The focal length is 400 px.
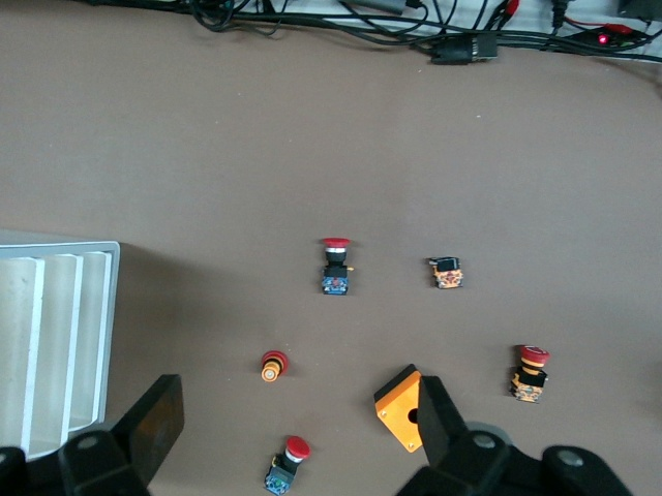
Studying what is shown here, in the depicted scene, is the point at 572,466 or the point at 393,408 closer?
the point at 572,466

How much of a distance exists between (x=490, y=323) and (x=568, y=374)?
14.0 centimetres

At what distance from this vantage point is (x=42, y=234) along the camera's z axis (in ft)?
1.913

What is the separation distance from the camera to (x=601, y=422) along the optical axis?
0.592 metres

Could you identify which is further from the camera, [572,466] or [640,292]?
[640,292]

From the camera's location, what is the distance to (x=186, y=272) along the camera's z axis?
0.585 m

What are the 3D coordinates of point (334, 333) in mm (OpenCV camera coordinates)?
(1, 118, 588)

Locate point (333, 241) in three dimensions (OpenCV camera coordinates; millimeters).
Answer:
(-1, -16, 556)

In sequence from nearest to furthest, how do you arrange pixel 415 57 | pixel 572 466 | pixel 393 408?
pixel 572 466
pixel 393 408
pixel 415 57

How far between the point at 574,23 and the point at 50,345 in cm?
80.4

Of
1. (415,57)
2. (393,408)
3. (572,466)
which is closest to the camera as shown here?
(572,466)

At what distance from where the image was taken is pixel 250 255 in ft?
1.913

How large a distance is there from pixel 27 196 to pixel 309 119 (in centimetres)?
42.8

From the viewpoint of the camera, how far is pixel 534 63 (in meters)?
0.564

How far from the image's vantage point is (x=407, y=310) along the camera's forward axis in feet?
1.921

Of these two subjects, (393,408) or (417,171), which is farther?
(417,171)

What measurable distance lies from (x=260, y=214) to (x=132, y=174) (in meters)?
0.194

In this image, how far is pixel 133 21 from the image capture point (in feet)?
1.856

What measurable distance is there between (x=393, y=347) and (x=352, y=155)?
286 mm

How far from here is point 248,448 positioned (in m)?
0.599

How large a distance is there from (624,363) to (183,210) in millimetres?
686

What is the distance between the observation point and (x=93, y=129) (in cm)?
57.5

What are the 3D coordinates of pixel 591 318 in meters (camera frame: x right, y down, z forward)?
(0.378, 0.098, 0.584)
